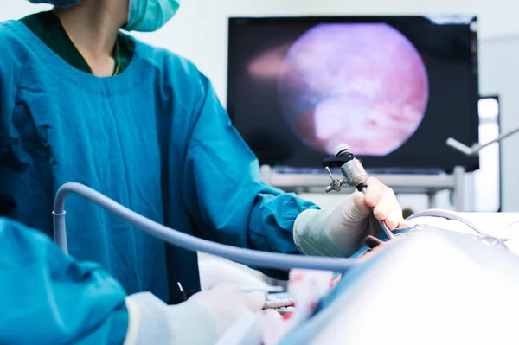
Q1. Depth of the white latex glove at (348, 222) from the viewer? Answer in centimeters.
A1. 113.2

